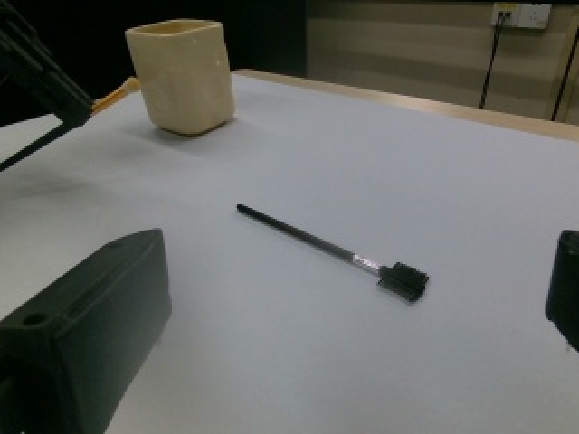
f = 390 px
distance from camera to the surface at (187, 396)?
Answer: Approximately 19.1 cm.
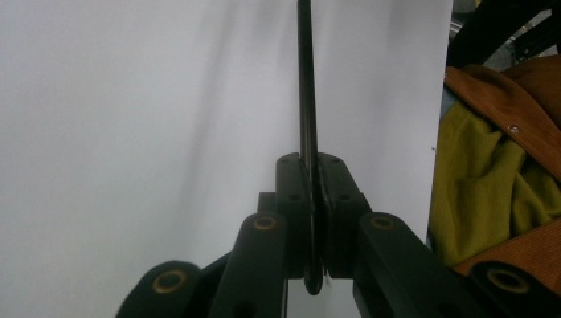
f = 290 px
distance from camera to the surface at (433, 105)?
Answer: Approximately 20.1 cm.
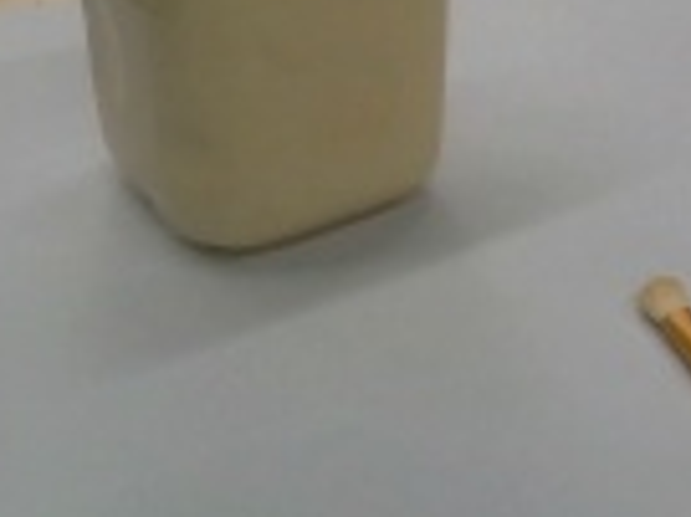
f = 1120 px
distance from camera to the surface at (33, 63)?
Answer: Approximately 40.7 cm.
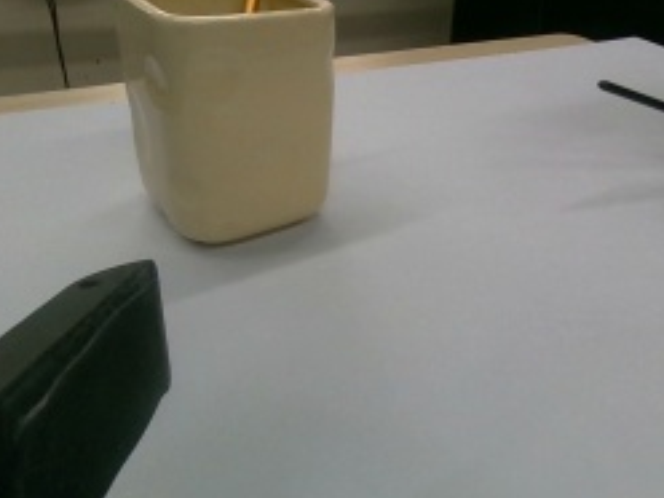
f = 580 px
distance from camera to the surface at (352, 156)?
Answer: Approximately 38.2 cm.
